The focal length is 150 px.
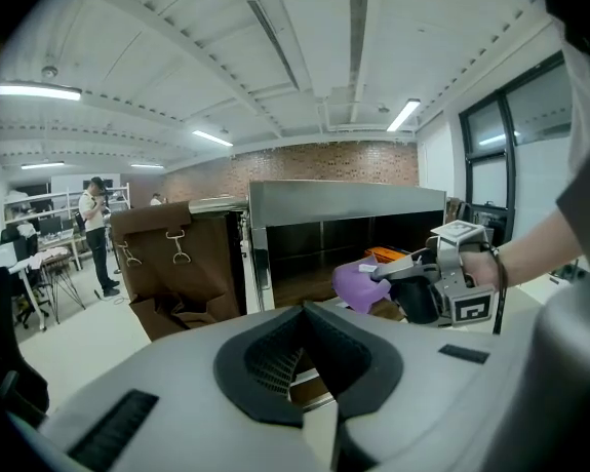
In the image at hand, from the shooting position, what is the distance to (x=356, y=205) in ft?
1.024

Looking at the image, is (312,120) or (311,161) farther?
(311,161)

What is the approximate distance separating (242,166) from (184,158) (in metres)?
1.972

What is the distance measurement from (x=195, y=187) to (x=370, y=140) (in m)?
4.862

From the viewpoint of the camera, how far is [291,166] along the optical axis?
3587mm

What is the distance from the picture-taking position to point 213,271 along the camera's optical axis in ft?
0.845

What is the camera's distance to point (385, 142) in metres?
3.153

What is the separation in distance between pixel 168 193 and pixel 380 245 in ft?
18.544

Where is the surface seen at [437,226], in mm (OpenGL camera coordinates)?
(612, 38, -519)

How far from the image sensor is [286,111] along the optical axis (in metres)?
2.593

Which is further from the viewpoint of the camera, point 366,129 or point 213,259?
point 366,129

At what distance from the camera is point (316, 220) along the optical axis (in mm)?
288

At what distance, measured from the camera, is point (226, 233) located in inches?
9.87

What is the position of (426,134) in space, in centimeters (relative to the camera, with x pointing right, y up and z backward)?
(305.1, 235.2, -251.3)

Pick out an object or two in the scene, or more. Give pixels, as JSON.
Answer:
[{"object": "person", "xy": [96, 230]}]

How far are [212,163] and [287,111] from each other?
245.4 centimetres

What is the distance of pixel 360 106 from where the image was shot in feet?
7.598
